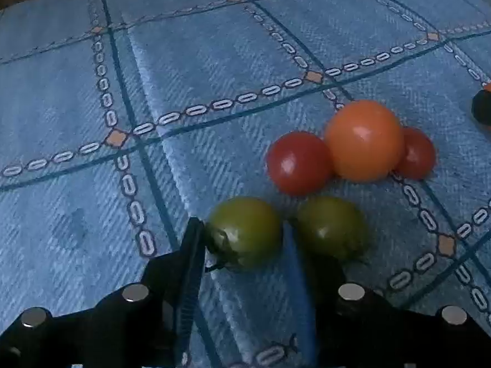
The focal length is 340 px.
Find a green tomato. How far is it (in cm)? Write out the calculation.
Location: (244, 232)
Edge pixels: (243, 196), (243, 268)
Span in the image = 268 - 196 = 72 px
Real span ≈ 2.6 cm
Depth = focal length · real span / span in the image = 340 · 2.6 / 72 = 12.3 cm
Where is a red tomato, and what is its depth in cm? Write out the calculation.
Location: (298, 163)
Edge pixels: (268, 176), (329, 151)
Span in the image = √((329 - 268)² + (176 - 151)²) = 66 px
Real span ≈ 2.9 cm
Depth = focal length · real span / span in the image = 340 · 2.9 / 66 = 14.9 cm
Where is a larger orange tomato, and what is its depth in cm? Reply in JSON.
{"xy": [365, 141], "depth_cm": 13.6}
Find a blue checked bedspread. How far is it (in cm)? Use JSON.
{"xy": [23, 124], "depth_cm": 18.1}
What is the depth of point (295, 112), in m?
0.194
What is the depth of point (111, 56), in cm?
22.7
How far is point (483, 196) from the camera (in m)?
0.152
